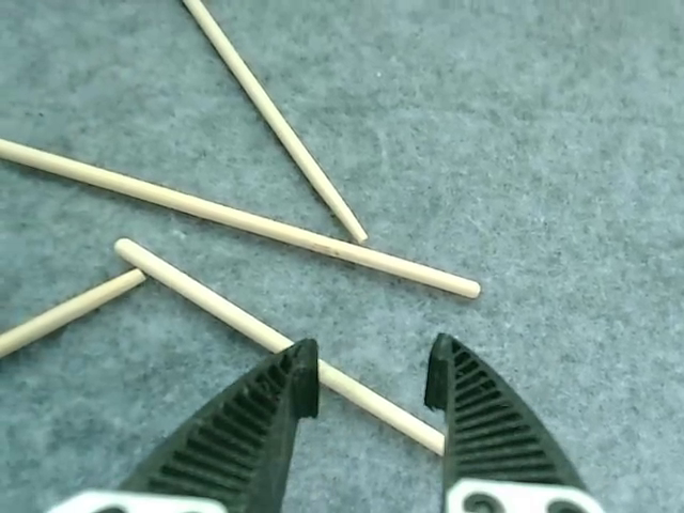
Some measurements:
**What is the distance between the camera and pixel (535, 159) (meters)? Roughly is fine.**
0.19 m

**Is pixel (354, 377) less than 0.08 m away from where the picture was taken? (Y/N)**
N

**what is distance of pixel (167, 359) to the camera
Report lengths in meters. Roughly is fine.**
0.14 m

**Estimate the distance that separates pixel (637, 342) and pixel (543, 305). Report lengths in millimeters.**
36 mm

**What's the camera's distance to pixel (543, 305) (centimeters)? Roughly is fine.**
17 cm

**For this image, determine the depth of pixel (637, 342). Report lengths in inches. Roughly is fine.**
7 in

